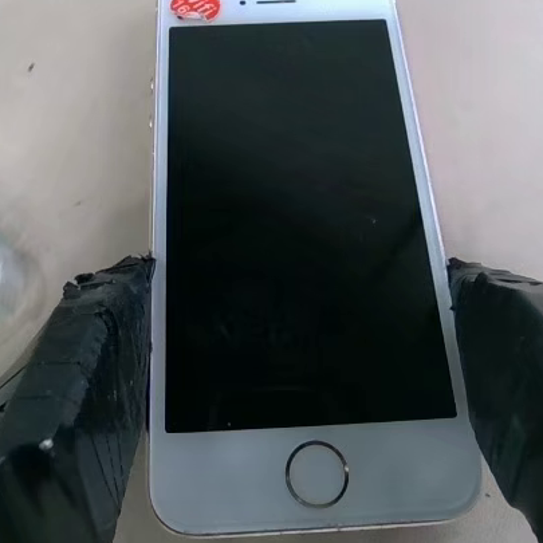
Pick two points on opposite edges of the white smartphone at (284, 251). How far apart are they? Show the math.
Real span: about 5.3 cm
Edge pixels: (154, 257), (442, 245)
Span in the image = sqrt((442 - 154)^2 + (257 - 245)^2) = 288 px
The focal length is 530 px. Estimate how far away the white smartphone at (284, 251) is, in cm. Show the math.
Distance from the camera = focal length * real span / span in the image = 530 * 5.3 / 288 = 9.8 cm
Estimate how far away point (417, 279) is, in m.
0.10
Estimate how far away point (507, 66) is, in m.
0.13
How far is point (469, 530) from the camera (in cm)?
9.0
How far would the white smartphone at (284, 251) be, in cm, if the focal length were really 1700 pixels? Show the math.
Distance from the camera = focal length * real span / span in the image = 1700 * 5.3 / 288 = 31.3 cm
